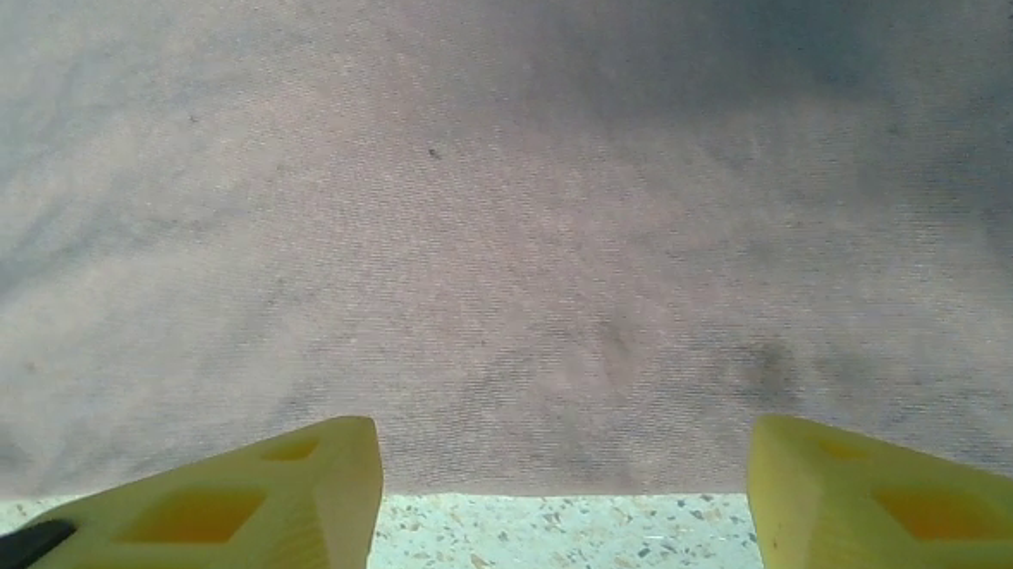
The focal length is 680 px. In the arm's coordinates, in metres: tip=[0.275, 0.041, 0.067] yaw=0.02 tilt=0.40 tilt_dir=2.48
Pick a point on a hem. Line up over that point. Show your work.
Hem: pixel (568, 434)
Spot straight below the gripper: (645, 305)
Offset right in the image ~ -0.018 m
Offset up in the image ~ -0.035 m
Image right, in the arm's axes = (cos(yaw), sin(yaw)) = (cos(0.02), sin(0.02)) = (1.000, 0.020)
Image up, in the arm's axes = (-sin(yaw), cos(yaw)) = (-0.020, 1.000)
Move = offset right * image right + offset up * image up = -0.018 * (1.000, 0.020) + (-0.035) * (-0.020, 1.000) = (-0.017, -0.035) m
New position = tip + move = (0.275, 0.041) + (-0.017, -0.035) = (0.258, 0.006) m
Length of the move = sqrt((-0.017)**2 + (-0.035)**2) = 0.039 m
Lined up to begin with (within 0.02 m)? 0.039 >= 0.02, so no
